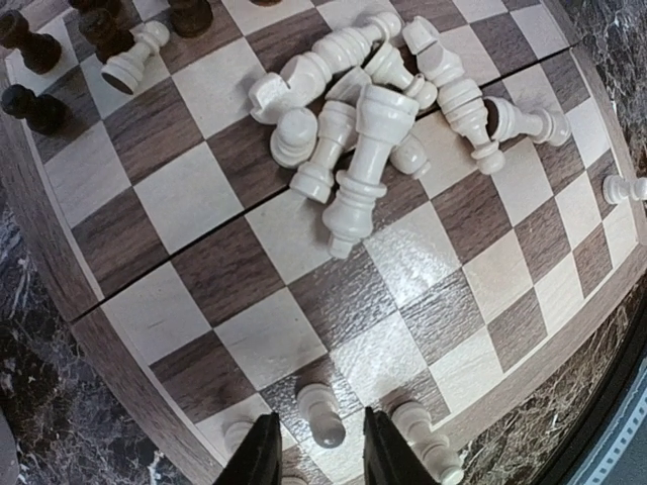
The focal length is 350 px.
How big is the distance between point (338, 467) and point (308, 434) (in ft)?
0.078

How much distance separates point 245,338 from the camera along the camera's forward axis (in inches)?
4.68

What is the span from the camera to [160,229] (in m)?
0.112

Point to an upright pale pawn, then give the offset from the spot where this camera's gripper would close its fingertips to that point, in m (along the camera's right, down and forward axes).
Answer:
(321, 412), offset (0.000, 0.004, 0.017)

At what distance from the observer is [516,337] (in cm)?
13.6

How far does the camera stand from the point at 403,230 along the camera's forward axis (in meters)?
0.124

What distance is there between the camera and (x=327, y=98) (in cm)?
10.6

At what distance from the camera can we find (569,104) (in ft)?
0.432

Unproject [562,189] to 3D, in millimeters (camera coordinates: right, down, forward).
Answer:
(117, -26, 134)

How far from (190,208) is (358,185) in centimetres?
5.7

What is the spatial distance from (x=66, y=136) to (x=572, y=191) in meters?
0.222

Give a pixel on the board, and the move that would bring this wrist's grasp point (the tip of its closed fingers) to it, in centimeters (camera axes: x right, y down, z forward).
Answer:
[234, 267], offset (-3.0, -4.6, 2.4)

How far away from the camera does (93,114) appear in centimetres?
10.6

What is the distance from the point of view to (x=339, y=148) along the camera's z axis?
10.5 centimetres

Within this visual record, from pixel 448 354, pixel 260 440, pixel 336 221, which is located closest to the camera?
pixel 260 440

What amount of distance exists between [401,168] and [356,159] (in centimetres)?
2.1

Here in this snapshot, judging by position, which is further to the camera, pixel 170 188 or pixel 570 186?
pixel 570 186

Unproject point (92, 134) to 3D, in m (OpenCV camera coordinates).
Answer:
(-0.082, -0.040, 0.106)

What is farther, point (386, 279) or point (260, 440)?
point (386, 279)
